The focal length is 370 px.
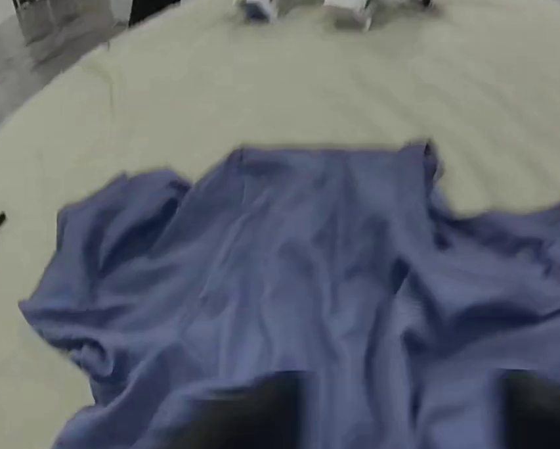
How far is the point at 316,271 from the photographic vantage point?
236mm

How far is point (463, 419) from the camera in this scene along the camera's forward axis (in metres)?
0.163

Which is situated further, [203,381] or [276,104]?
[276,104]

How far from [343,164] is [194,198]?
0.119m

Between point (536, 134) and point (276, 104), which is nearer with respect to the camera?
point (536, 134)

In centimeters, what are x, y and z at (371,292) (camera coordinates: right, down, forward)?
(5.4, 4.2, 21.9)

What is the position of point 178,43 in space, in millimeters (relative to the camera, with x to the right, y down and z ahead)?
(-192, -299, 589)

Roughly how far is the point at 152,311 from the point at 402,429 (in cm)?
17.0

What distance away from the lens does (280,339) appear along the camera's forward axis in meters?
0.212

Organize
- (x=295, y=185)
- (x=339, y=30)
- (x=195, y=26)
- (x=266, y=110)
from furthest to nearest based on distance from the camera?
1. (x=195, y=26)
2. (x=339, y=30)
3. (x=266, y=110)
4. (x=295, y=185)

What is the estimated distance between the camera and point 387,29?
0.514 m

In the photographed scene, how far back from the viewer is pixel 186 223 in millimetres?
282

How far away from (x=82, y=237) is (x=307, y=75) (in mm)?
311

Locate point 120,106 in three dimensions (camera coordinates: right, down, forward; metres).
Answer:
(-0.224, -0.151, 0.471)

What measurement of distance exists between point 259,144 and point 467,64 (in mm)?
295

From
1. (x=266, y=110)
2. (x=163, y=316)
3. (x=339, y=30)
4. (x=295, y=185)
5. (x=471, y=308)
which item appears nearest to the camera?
(x=471, y=308)

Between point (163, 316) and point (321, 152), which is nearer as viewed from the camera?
point (163, 316)

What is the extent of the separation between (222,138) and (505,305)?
298 millimetres

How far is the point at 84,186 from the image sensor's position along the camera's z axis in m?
0.366

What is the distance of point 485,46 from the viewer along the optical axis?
17.54 inches

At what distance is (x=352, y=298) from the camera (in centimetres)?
22.1

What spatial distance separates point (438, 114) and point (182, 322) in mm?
306

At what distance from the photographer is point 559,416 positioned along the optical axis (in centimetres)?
6.3
